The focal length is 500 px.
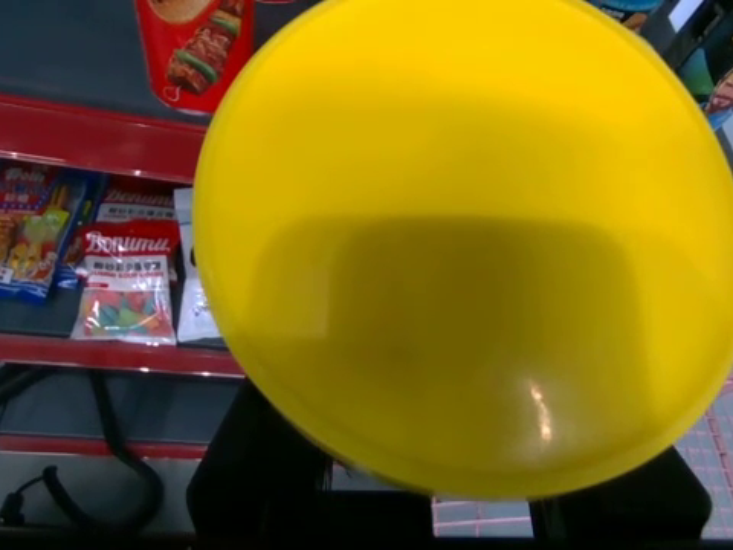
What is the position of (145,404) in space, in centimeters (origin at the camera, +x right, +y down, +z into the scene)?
(-43.6, 25.9, 101.3)

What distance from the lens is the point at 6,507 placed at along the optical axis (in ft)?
3.091

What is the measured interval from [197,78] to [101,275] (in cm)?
46.3

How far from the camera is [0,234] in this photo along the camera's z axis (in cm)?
67.4

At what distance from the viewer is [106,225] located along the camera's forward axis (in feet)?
2.311

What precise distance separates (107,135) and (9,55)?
0.081 meters

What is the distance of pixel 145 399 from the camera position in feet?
3.332

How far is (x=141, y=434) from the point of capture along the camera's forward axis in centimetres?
99.1

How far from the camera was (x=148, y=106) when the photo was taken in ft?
1.088

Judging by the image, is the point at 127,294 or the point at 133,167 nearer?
the point at 133,167

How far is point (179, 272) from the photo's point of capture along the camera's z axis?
0.708m

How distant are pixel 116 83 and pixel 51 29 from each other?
68 mm

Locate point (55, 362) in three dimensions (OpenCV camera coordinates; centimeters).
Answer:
(-40.7, 11.7, 67.2)

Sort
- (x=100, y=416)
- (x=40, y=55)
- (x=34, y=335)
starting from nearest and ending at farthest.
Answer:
(x=40, y=55) < (x=34, y=335) < (x=100, y=416)

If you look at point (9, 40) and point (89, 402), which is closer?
point (9, 40)

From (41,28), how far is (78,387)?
830 millimetres

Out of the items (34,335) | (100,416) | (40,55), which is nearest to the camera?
(40,55)

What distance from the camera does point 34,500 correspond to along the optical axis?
973 mm

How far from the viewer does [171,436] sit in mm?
1000

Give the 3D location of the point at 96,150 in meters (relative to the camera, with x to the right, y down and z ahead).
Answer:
(-0.175, -0.081, 0.333)

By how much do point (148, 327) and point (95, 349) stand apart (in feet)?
0.235

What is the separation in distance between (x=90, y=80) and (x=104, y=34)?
4.8 cm
